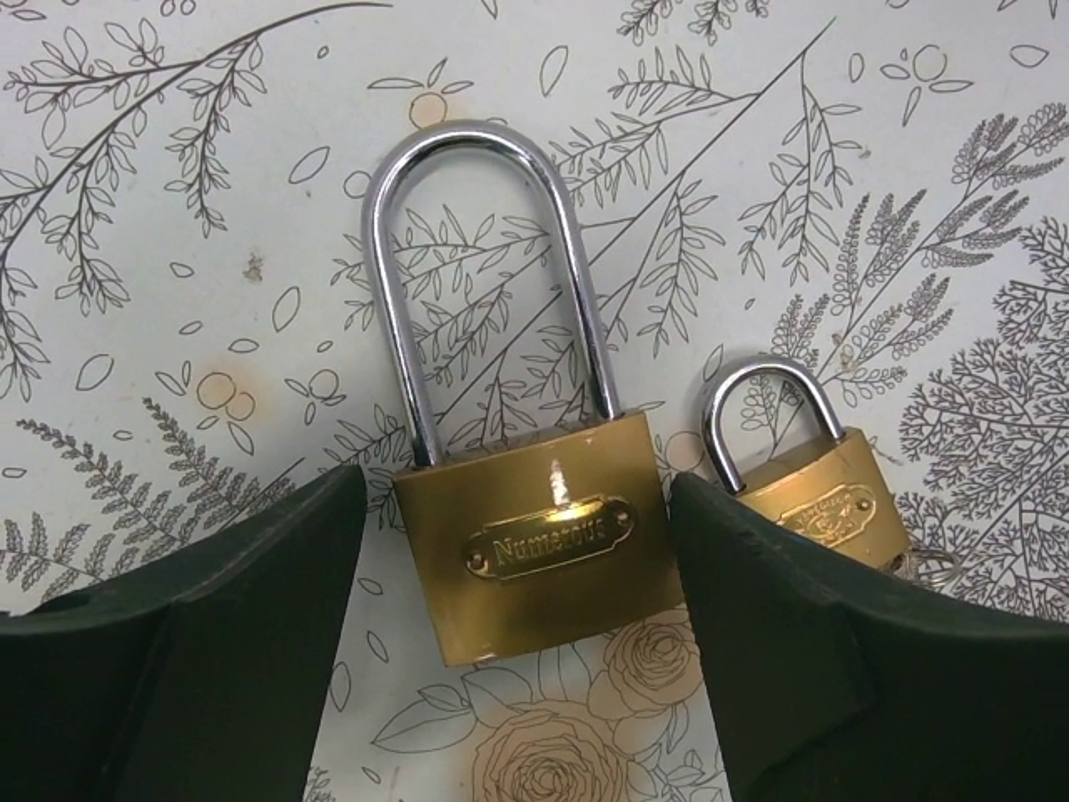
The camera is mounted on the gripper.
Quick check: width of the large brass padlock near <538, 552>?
1.9in
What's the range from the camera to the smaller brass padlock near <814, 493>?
5.8in
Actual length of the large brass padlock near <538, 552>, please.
4.5in
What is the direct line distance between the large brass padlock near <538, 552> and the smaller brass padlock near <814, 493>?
2.5in
